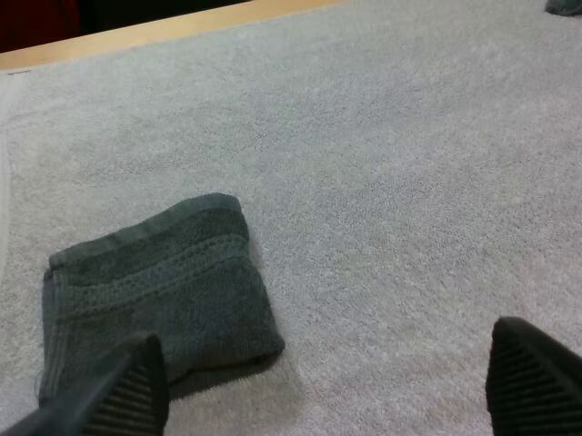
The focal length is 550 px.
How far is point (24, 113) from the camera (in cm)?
54.8
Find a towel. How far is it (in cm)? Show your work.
Location: (175, 276)
Endpoints: (45, 341), (258, 274)
Apparent span = sqrt((258 - 45)^2 + (341 - 274)^2) = 223 px
Physical span ≈ 14.2 cm
Distance = focal length * physical span / apparent span = 550 * 14.2 / 223 = 35.0 cm
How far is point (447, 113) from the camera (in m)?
0.48
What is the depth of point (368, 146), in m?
0.46
